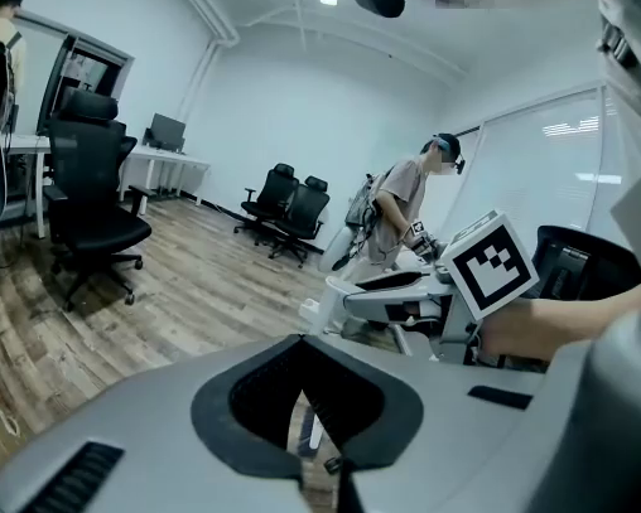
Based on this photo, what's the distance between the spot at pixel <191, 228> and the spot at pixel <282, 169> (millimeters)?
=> 1581
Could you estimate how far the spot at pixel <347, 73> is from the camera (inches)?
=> 87.8
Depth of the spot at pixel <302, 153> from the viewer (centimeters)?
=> 270.5
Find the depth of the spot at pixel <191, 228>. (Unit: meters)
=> 2.097
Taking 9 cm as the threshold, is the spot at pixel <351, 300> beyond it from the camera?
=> yes
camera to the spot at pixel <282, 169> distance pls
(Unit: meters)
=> 2.716
